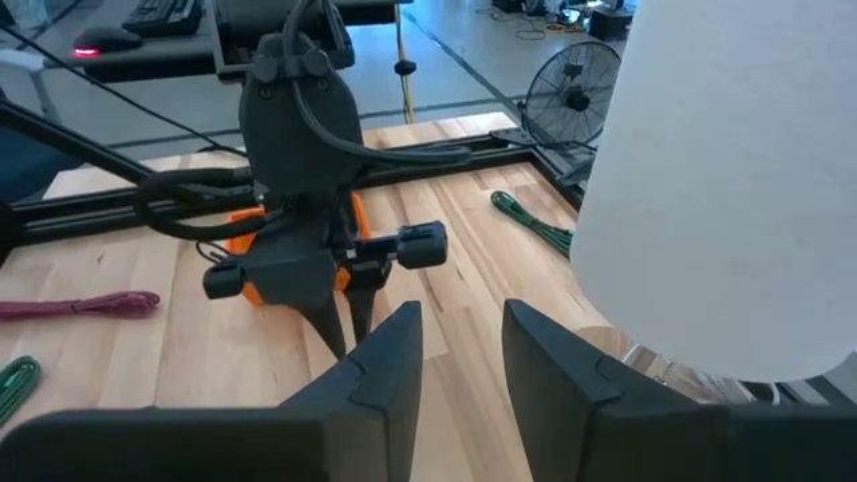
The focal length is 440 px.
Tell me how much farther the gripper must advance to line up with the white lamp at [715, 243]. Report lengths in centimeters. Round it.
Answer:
8
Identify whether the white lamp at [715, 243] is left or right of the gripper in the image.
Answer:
right
